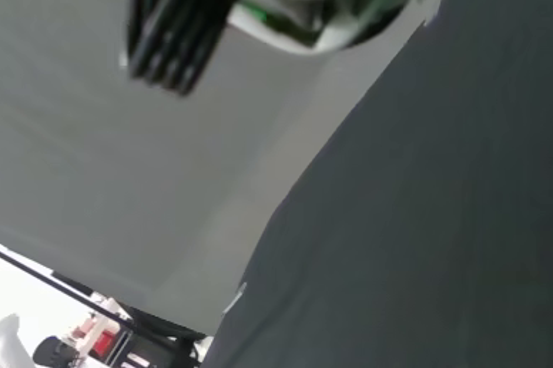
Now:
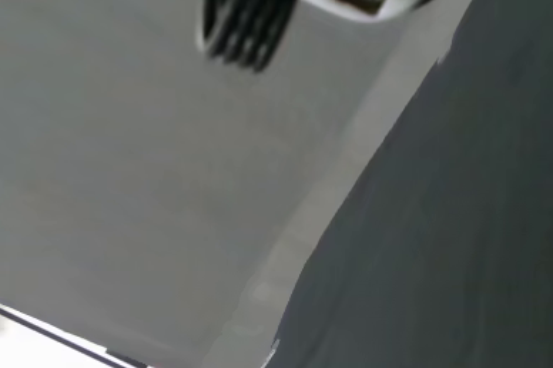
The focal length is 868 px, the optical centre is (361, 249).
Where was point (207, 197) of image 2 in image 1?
[173, 130]
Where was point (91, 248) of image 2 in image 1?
[50, 171]
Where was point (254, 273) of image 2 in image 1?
[214, 210]
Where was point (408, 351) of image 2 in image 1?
[391, 314]
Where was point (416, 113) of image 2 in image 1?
[402, 75]
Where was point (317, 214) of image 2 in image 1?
[282, 158]
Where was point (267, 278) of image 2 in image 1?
[226, 217]
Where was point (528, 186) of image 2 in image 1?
[520, 172]
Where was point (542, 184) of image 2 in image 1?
[534, 174]
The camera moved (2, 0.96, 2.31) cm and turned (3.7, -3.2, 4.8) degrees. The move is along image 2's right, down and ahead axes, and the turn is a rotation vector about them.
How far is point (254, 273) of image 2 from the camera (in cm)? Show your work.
Match in image 1: (214, 210)
Lens distortion: small
Corrected for the turn = (214, 210) rotated by (-3.7, 3.2, -4.8) degrees = (263, 276)
Parallax in x = 263 - 254 = 9 px, too small to triangulate
Estimated depth: about 216.2 cm
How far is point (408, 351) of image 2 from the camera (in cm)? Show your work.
Match in image 1: (391, 314)
Lens distortion: small
Corrected for the turn = (391, 314) rotated by (-3.7, 3.2, -4.8) degrees = (448, 366)
Parallax in x = 448 - 408 = 40 px
Pixels from centre = 448 - 361 = 87 px
Depth = (focal length * move right - pixels from centre * move ahead) / parallax = (868 * 2 - 87 * 2.31) / 40 = (1736 - 200.97) / 40 = 1535.03 / 40 = 38.4 cm
